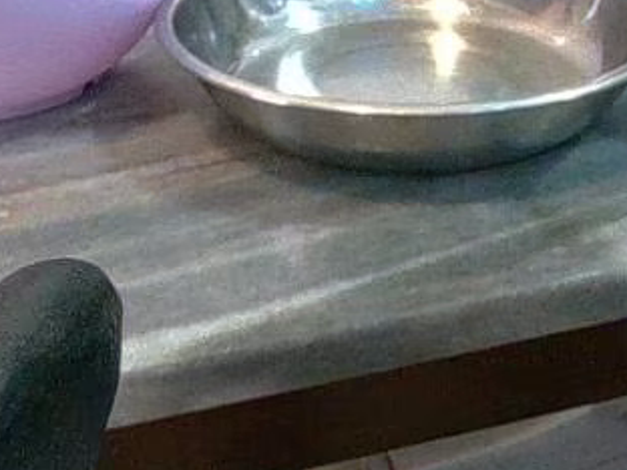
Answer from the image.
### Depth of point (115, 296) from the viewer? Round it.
4 in.

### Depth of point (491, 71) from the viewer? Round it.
11 in.

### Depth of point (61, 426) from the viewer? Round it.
3 in.

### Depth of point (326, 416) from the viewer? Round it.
7 in.

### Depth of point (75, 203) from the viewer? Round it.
9 in.

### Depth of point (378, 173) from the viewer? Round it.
9 in.

